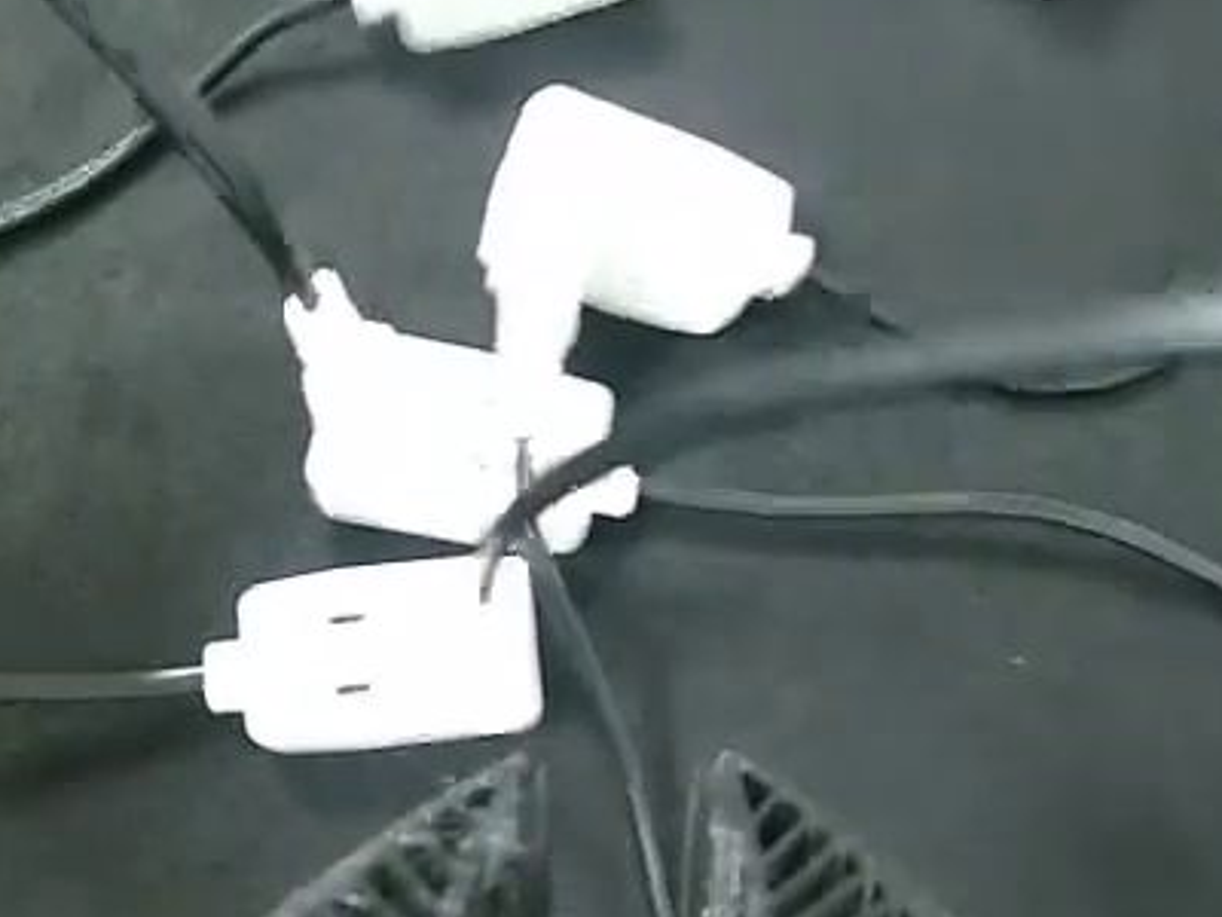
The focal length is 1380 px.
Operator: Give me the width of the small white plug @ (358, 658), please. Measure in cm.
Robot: Best guess: 3.1 cm.
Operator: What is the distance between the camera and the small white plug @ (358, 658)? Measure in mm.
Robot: 229 mm from the camera.
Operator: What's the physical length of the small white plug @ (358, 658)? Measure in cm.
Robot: I'd put the small white plug @ (358, 658) at 5.5 cm.
